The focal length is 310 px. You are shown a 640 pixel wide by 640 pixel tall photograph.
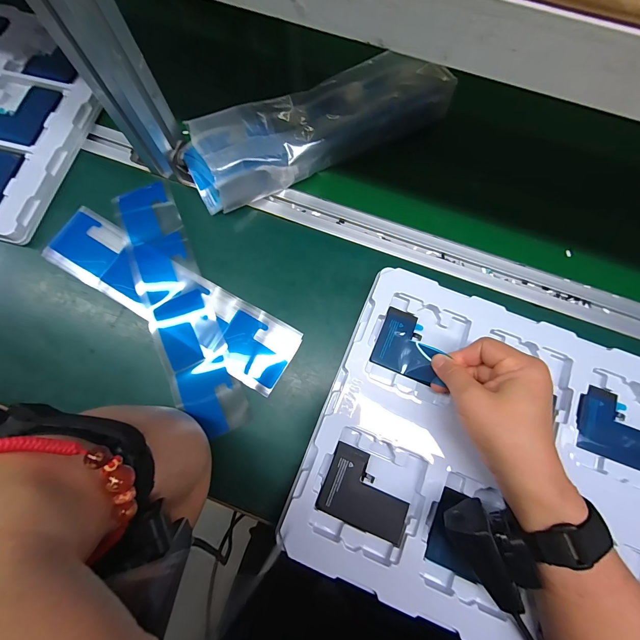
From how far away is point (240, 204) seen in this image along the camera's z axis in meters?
0.363

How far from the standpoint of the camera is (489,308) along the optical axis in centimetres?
31.1

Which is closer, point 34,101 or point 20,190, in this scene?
point 20,190

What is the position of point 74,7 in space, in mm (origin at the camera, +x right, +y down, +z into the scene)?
(-171, -217, 219)

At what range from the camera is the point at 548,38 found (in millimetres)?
173

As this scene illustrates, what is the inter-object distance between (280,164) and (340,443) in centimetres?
29.0

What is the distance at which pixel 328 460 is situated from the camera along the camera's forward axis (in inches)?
11.35

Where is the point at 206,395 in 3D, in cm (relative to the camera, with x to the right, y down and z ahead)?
(-11.3, 7.5, 31.3)

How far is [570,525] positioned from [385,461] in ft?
0.431

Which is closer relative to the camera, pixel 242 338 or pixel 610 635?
pixel 610 635

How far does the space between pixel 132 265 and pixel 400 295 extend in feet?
0.951

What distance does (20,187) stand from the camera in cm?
35.7

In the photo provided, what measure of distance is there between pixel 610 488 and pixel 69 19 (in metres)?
0.573

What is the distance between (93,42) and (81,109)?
192 millimetres

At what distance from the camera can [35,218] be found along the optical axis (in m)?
0.355

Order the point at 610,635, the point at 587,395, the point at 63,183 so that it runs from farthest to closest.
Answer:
1. the point at 63,183
2. the point at 587,395
3. the point at 610,635

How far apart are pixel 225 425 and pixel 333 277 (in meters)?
0.190

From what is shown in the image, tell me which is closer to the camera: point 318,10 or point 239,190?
point 318,10

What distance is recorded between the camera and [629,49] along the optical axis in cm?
16.5

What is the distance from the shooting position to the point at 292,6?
0.655ft

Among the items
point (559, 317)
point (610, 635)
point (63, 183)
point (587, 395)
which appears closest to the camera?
point (610, 635)

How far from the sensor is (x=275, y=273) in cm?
35.4

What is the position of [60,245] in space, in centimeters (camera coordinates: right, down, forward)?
(-29.4, -8.4, 35.5)
